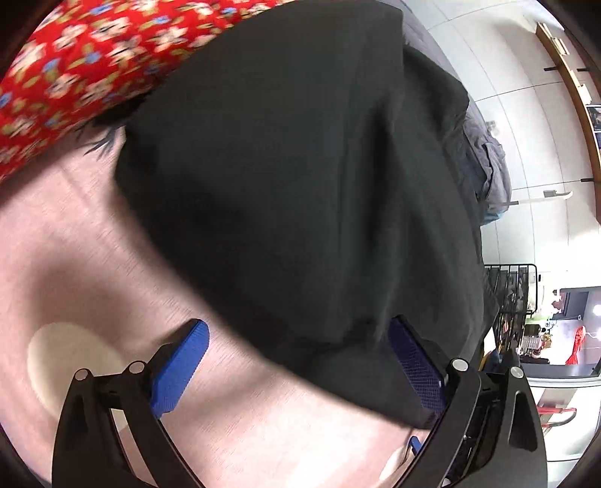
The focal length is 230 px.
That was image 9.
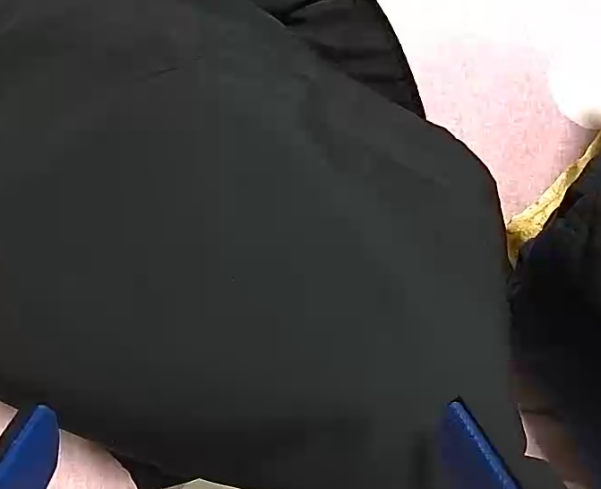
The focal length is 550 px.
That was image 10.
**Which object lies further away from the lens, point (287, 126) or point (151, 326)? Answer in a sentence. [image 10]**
Point (287, 126), it's more distant.

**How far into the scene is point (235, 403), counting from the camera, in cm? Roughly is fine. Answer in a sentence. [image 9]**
It's about 12 cm away.

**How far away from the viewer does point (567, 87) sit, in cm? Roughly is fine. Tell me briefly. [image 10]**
Estimated at 40 cm.

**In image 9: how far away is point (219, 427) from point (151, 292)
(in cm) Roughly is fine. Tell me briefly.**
Looks like 9 cm.

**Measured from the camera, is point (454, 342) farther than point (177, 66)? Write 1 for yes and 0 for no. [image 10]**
0

